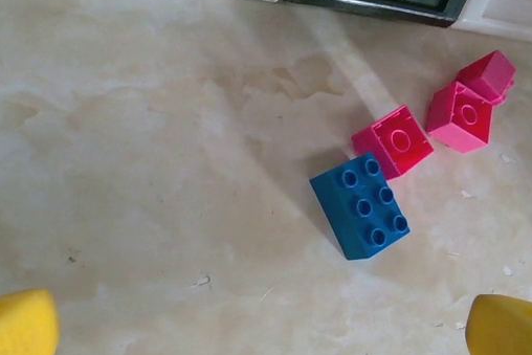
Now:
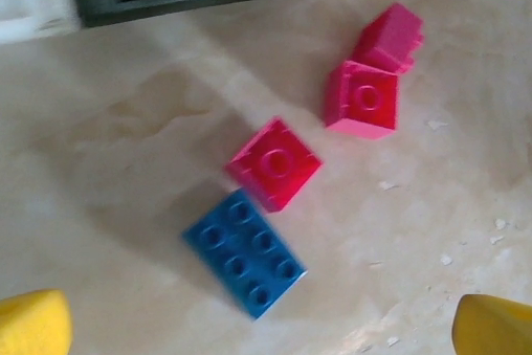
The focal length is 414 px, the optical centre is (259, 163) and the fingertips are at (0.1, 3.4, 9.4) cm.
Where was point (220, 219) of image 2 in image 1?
[355, 167]
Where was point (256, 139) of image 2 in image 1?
[385, 118]
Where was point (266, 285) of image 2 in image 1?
[382, 230]
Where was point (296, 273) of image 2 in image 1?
[405, 229]
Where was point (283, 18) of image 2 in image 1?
[403, 44]
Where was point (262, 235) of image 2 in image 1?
[385, 189]
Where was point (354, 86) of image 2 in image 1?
[459, 103]
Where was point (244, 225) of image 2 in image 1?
[372, 178]
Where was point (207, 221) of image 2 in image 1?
[343, 168]
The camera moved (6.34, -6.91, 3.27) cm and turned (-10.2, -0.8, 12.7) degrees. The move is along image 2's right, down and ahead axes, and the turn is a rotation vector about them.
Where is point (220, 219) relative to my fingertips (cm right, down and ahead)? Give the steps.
Same point in image 1: (355, 167)
Lens distortion: small
With the camera's turn undone = (355, 167) rotated by (10.2, 0.8, -12.7) degrees = (353, 71)
Parallax in y = 71 - 219 = -148 px
Pixels from centre = 71 - 163 = -92 px
Depth = (focal length * move down - pixels from centre * move ahead) / parallax = (414 * (-6.91) - (-92) * 3.27) / (-148) = (-2860.74 - (-300.84)) / (-148) = -2559.9 / (-148) = 17.3 cm
Right of the camera = (x - centre x) * depth / focal length = (220 - 259) * 17.3 / 414 = -1.6 cm
Down from the camera = (y - centre y) * depth / focal length = (219 - 163) * 17.3 / 414 = 2.3 cm
Offset = (right, down, depth) - fingertips = (-1.6, 2.3, 17.3) - (0.1, 3.4, 9.4) = (-1.7, -1.1, 7.9) cm
Would closing now pinch that exact spot? no
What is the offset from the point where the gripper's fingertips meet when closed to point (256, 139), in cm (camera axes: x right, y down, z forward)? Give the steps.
Same point in image 1: (385, 118)
Lens distortion: small
With the camera's turn undone = (385, 118) rotated by (10.2, 0.8, -12.7) degrees = (375, 12)
Parallax in y = 12 - 139 = -127 px
Pixels from centre = 12 - 163 = -151 px
Depth = (focal length * move down - pixels from centre * move ahead) / parallax = (414 * (-6.91) - (-151) * 3.27) / (-127) = (-2860.74 - (-493.77)) / (-127) = -2366.97 / (-127) = 18.6 cm
Right of the camera = (x - centre x) * depth / focal length = (256 - 259) * 18.6 / 414 = -0.1 cm
Down from the camera = (y - centre y) * depth / focal length = (139 - 163) * 18.6 / 414 = -1.1 cm
Offset = (right, down, depth) - fingertips = (-0.1, -1.1, 18.6) - (0.1, 3.4, 9.4) = (-0.2, -4.5, 9.2) cm
Would closing now pinch that exact spot? no
